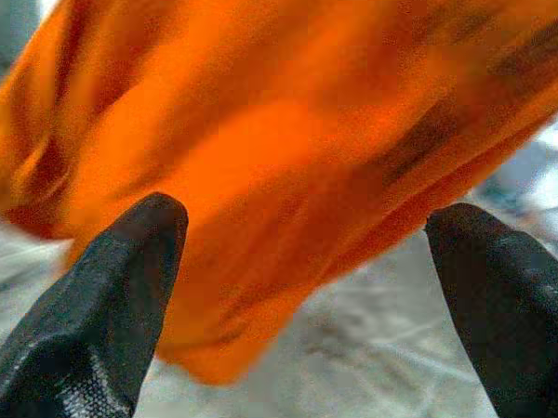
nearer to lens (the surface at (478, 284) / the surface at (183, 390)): The surface at (478, 284).
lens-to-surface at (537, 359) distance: 61 millimeters.
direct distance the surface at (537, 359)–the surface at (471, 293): 20 millimeters.
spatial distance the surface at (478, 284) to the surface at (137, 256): 67 millimeters.
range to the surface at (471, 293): 80 millimeters.
